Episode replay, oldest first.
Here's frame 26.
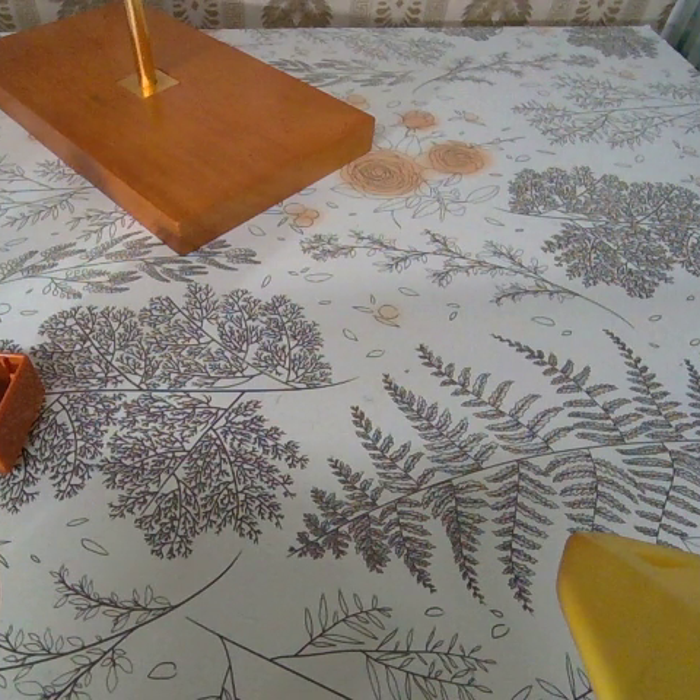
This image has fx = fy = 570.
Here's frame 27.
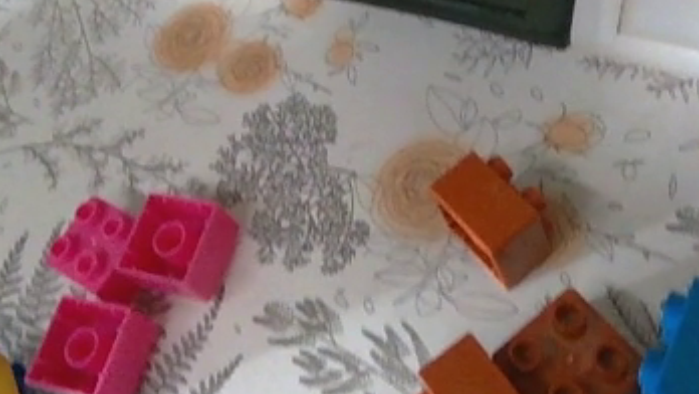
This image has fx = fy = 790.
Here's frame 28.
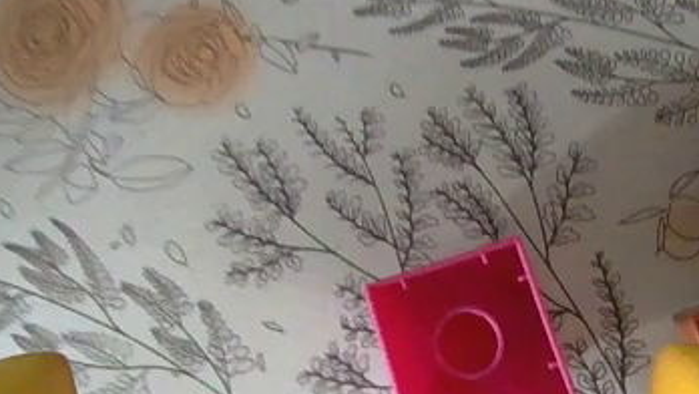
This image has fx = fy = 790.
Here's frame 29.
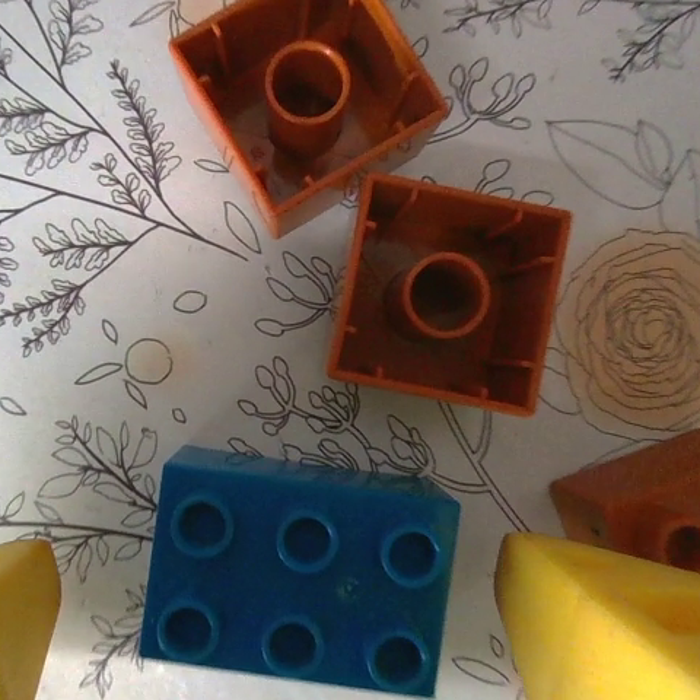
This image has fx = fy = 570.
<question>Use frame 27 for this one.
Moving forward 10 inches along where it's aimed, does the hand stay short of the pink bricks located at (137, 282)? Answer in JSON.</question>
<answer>{"result": false}</answer>
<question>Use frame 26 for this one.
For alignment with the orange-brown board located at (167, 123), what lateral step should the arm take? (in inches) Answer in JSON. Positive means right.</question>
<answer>{"right_in": -1.9}</answer>
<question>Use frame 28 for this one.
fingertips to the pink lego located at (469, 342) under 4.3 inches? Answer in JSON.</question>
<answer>{"result": true}</answer>
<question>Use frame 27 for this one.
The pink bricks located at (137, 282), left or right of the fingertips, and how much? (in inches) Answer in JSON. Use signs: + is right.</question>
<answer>{"right_in": -3.1}</answer>
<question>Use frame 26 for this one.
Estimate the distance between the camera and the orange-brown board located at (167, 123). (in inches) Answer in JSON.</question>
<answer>{"result_in": 10.7}</answer>
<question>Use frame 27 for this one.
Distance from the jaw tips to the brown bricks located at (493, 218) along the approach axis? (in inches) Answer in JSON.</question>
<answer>{"result_in": 5.0}</answer>
